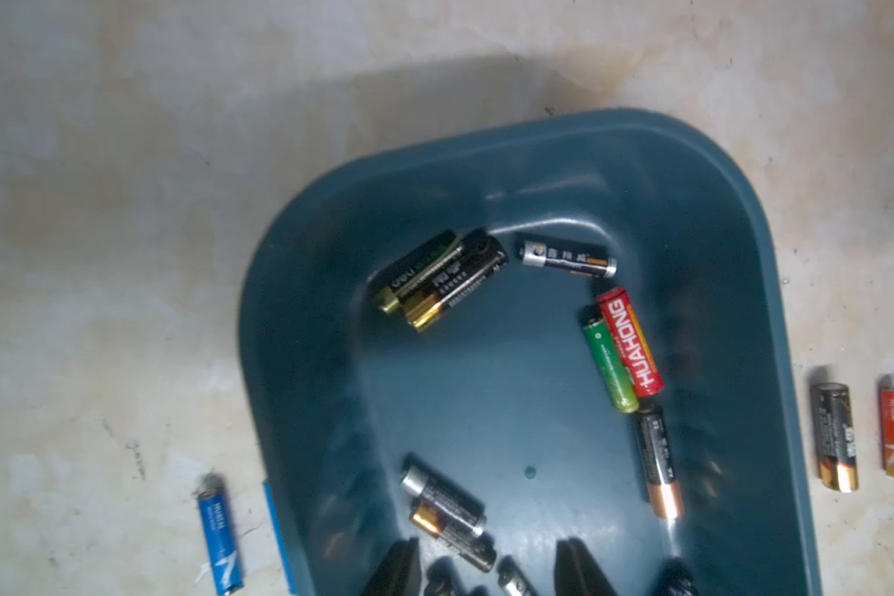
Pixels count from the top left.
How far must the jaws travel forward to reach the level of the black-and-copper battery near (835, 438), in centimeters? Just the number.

8.7

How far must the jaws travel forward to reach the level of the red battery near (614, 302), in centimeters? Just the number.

9.8

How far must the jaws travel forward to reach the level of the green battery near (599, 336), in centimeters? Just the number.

9.5

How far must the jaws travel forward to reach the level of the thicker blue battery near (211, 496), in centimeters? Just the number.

5.7

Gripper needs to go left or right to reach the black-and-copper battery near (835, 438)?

right

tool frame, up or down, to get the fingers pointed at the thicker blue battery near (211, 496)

down

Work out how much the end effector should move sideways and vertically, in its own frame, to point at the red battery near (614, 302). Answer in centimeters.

5.1 right and 2.2 up

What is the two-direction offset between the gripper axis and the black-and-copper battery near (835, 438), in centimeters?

16.5 right and 4.1 down

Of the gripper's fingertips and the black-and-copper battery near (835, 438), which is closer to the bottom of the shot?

the gripper's fingertips

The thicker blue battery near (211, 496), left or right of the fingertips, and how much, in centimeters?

12.3 left

